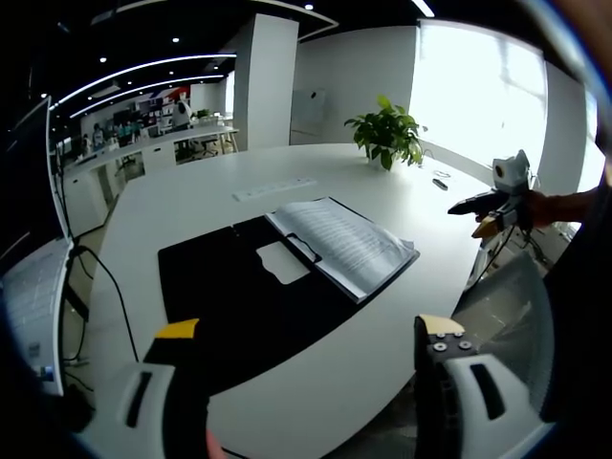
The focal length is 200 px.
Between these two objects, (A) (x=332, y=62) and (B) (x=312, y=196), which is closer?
(B) (x=312, y=196)

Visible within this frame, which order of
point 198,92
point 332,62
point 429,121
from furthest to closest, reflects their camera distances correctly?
point 198,92 → point 332,62 → point 429,121

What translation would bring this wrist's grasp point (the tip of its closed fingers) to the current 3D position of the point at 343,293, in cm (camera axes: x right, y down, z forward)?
(5.4, 4.6, 20.1)

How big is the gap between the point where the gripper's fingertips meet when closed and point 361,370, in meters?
0.166

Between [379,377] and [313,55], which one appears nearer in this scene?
[379,377]

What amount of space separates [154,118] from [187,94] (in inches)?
111.28

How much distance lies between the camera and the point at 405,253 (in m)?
0.384

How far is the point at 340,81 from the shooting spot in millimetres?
2501

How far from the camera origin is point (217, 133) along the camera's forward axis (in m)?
2.053

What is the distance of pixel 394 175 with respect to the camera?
90.6cm

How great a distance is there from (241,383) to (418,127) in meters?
1.079

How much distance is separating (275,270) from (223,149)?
376.5 cm

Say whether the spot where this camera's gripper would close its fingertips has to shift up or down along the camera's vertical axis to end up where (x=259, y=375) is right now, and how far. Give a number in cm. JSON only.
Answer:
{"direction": "down", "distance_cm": 12.0}

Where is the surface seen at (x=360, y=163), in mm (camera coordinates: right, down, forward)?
(282, -358, 1021)

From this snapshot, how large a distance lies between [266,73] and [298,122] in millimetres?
1333

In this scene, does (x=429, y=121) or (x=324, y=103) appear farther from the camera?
(x=324, y=103)

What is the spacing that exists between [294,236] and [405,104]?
8.550ft

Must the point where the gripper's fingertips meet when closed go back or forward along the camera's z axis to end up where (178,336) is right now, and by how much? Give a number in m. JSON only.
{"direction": "back", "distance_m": 0.043}

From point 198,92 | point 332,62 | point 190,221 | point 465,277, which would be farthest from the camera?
point 198,92

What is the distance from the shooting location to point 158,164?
1703mm

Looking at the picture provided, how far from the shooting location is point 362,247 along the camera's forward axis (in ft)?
1.294

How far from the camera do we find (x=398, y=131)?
2.551ft

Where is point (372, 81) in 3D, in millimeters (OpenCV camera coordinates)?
(897, -2076, 2172)

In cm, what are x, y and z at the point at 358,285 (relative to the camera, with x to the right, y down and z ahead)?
(8.3, 9.3, 32.2)

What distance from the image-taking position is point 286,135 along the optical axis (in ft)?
9.883

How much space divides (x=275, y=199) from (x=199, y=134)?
6.963 feet

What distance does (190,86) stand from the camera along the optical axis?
479.8 centimetres
